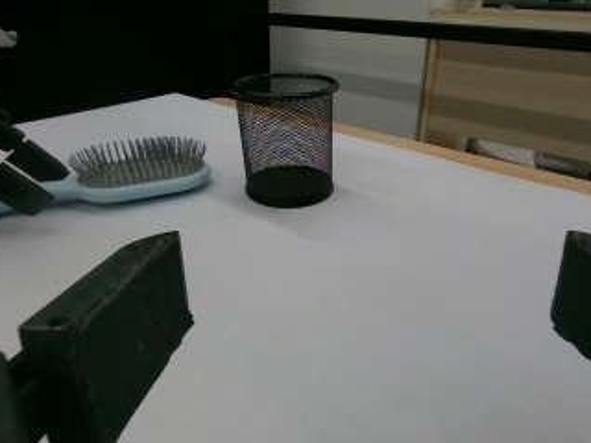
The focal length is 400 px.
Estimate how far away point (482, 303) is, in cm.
24.6
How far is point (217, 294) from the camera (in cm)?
24.8
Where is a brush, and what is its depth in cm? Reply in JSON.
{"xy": [141, 167], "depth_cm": 36.5}
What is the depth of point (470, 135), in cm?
149.8
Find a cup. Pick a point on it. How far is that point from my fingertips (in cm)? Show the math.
Where the fingertips would meet: pixel (364, 244), depth ~ 11.2 cm
Cup: pixel (289, 139), depth ~ 31.8 cm
Forward = object depth - fingertip depth = 31.8 - 11.2 = 20.6 cm
Right of the fingertips ~ -4.4 cm
Down from the fingertips ~ -7.1 cm
Distance = sqrt(forward**2 + right**2 + down**2) = sqrt(20.6**2 + (-4.4)**2 + (-7.1)**2) = 22.2 cm
